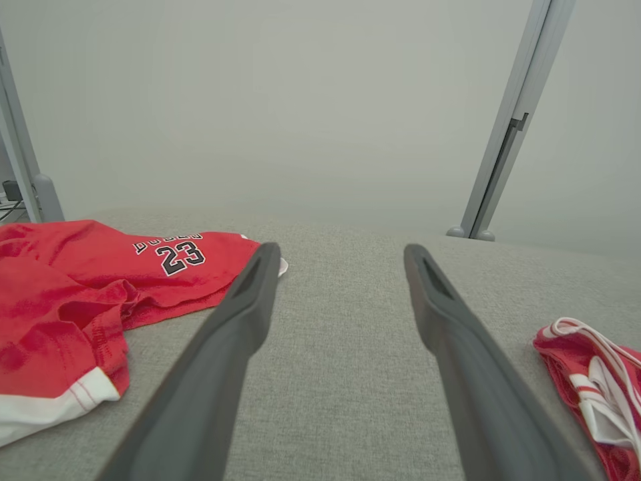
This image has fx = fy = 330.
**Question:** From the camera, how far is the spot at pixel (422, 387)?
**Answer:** I'd say 22.3 cm.

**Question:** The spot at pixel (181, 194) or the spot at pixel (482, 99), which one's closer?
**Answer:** The spot at pixel (482, 99), I think.

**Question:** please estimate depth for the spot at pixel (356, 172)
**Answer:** Looks like 69.1 cm.

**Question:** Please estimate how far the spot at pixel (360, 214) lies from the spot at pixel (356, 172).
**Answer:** Close to 10.0 cm.

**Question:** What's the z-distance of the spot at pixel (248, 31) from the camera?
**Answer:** 58.7 cm.

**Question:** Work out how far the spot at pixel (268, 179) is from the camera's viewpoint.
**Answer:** 72.8 cm from the camera.

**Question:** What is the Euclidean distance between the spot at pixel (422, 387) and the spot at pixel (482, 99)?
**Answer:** Around 56.8 cm.

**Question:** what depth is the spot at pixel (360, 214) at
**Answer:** Maybe 73.9 cm.

